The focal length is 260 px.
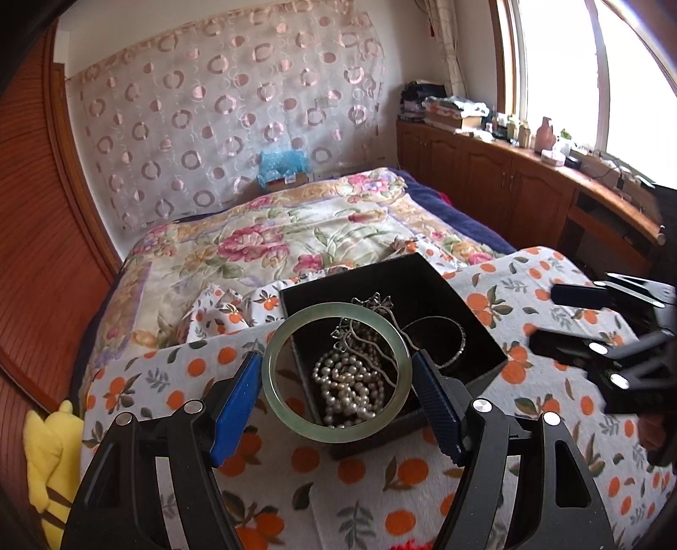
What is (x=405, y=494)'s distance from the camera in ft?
0.430

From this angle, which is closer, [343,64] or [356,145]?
[343,64]

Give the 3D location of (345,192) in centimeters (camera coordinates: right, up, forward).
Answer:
(3.4, 45.6, 119.0)

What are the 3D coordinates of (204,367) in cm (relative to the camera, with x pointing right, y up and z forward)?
(-12.9, -7.7, 22.0)

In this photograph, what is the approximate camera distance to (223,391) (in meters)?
0.081

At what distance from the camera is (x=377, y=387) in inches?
7.29

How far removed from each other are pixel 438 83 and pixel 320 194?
149.9 centimetres

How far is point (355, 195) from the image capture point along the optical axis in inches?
46.10

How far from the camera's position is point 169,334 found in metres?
0.608

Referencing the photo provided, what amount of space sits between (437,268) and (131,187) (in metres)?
2.043

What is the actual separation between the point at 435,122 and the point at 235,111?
54.51 inches

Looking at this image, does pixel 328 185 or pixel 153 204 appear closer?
pixel 328 185

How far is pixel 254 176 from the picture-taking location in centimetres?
175.4

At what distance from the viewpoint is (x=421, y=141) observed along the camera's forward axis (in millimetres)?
1661

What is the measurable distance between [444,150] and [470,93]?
0.624 metres

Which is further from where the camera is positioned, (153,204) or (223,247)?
(153,204)

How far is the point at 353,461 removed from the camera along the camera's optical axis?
0.505ft
